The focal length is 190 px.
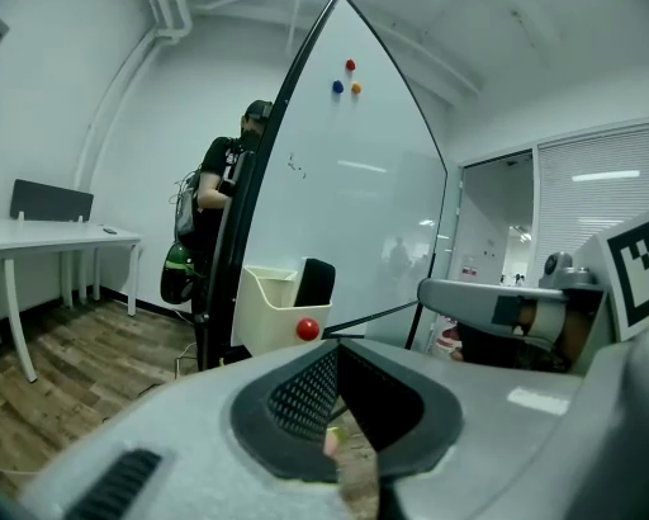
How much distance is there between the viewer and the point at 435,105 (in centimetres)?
193.2

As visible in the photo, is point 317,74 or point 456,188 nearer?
point 317,74

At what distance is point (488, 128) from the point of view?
4.938 feet

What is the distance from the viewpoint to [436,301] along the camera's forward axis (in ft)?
0.372

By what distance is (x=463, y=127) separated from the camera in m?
1.835

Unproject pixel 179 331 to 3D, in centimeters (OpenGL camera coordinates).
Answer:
(-131.4, -66.2, -146.3)

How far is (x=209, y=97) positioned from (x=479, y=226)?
3.378 meters

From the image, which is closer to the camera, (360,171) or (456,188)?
(360,171)

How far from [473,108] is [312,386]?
3198 millimetres

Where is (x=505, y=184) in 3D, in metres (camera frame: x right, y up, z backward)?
(2.338, 0.952, -1.788)

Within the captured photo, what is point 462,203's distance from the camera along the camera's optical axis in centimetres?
196.2

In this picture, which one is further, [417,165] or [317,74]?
[417,165]

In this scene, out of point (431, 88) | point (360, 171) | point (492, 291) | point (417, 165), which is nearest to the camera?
point (492, 291)

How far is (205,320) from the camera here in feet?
0.850

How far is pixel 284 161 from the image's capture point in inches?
11.53

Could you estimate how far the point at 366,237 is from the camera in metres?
0.516

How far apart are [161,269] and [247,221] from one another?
186.3 centimetres

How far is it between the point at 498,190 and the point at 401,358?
2.968 m

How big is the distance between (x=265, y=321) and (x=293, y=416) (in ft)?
0.551

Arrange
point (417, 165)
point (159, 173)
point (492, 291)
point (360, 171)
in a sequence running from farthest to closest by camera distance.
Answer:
point (159, 173)
point (417, 165)
point (360, 171)
point (492, 291)

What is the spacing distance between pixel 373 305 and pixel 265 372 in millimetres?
606

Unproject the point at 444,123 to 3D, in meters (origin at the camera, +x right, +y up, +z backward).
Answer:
(1.663, 1.888, -2.016)

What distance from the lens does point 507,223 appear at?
1949 mm
